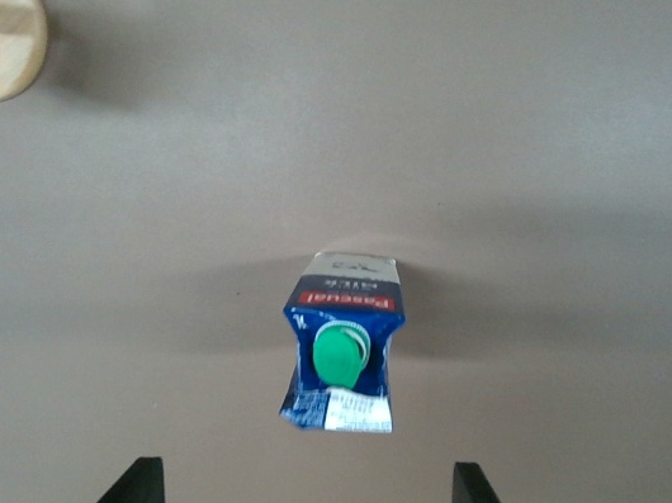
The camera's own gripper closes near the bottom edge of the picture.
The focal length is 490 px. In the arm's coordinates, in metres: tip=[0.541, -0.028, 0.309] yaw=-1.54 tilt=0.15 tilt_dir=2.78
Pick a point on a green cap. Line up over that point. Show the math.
Green cap: pixel (342, 341)
Spot straight below the gripper: (332, 374)
Offset right in the picture ≈ 0.007 m
Offset up in the picture ≈ 0.019 m
Picture right, in the arm's axes = (cos(yaw), sin(yaw)) = (cos(-1.54), sin(-1.54)) = (0.031, -1.000)
Picture up, in the arm's axes = (-sin(yaw), cos(yaw)) = (1.000, 0.031)
Move = offset right × picture right + offset up × picture up = 0.007 × (0.031, -1.000) + 0.019 × (1.000, 0.031) = (0.019, -0.006) m
New position = tip + move = (0.541, -0.028) + (0.019, -0.006) = (0.560, -0.034) m
Length of the move = √(0.019² + (-0.006)²) = 0.01992 m
Lined up already (within 0.02 m)? 0.01992 < 0.02, so yes
